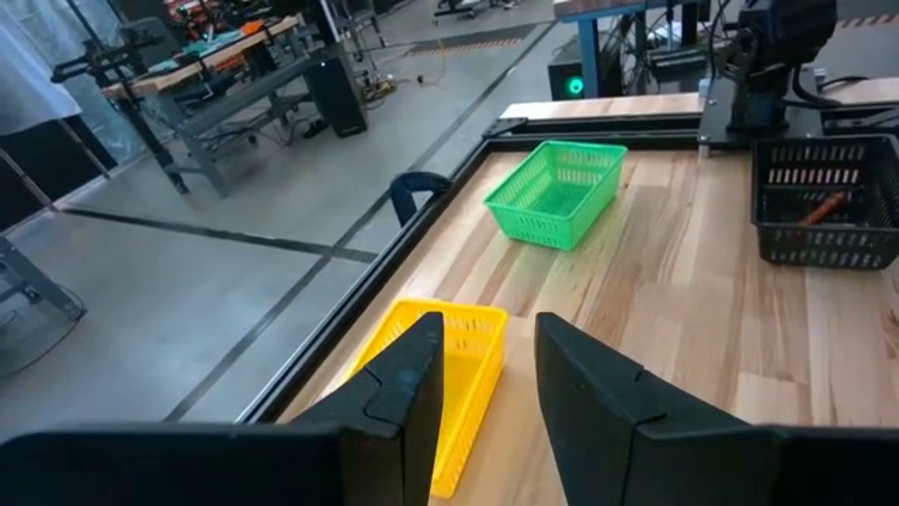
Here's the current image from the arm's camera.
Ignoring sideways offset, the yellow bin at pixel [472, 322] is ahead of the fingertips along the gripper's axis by 0.26m.
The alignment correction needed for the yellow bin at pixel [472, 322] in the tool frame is 0.01m right and 0.13m down.
